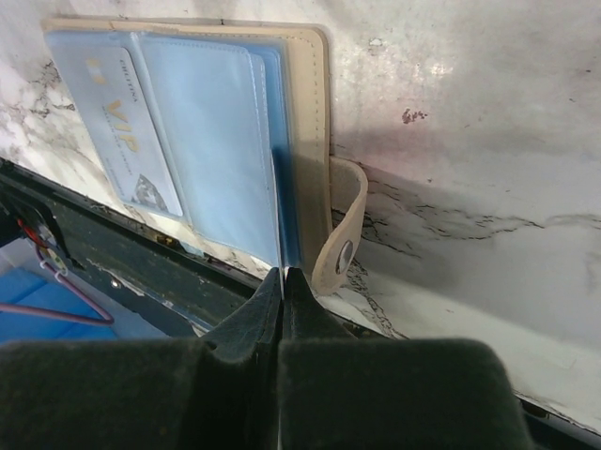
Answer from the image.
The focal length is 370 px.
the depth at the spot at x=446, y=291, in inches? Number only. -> 5
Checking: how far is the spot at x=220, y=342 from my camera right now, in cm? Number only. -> 8
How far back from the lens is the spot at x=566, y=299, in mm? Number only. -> 111
